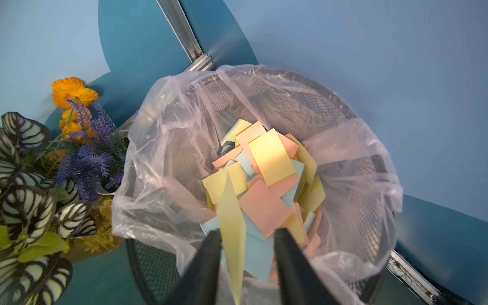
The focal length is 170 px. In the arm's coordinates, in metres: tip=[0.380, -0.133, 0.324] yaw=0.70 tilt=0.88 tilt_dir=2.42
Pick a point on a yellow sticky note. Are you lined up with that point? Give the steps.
Yellow sticky note: pixel (268, 151)
Going straight down, the gripper lands at: (262, 234)
Error right in the picture ~ 0.013 m
Error up in the picture ~ 0.101 m
Picture right, in the arm's axes = (cos(yaw), sin(yaw)) = (cos(0.70), sin(0.70)) = (0.765, 0.644)
Picture up, in the arm's axes = (-sin(yaw), cos(yaw)) = (-0.644, 0.765)
Move = error right * picture right + error up * picture up = 0.013 * (0.765, 0.644) + 0.101 * (-0.644, 0.765) = (-0.055, 0.086) m
Target = tip + move = (0.380, -0.133) + (-0.055, 0.086) = (0.325, -0.047) m
Length of the move = sqrt((-0.055)**2 + 0.086**2) = 0.102 m
Lined up (within 0.02 m)? 0.102 >= 0.02, so no
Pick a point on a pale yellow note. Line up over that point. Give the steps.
Pale yellow note: pixel (314, 196)
Going straight down, the gripper lands at: (262, 234)
Error right in the picture ~ 0.072 m
Error up in the picture ~ 0.044 m
Picture right, in the arm's axes = (cos(yaw), sin(yaw)) = (cos(0.70), sin(0.70)) = (0.765, 0.644)
Picture up, in the arm's axes = (-sin(yaw), cos(yaw)) = (-0.644, 0.765)
Move = error right * picture right + error up * picture up = 0.072 * (0.765, 0.644) + 0.044 * (-0.644, 0.765) = (0.027, 0.080) m
Target = tip + move = (0.380, -0.133) + (0.027, 0.080) = (0.407, -0.053) m
Length of the move = sqrt(0.027**2 + 0.080**2) = 0.084 m
Lined up already (within 0.02 m)? 0.084 >= 0.02, so no
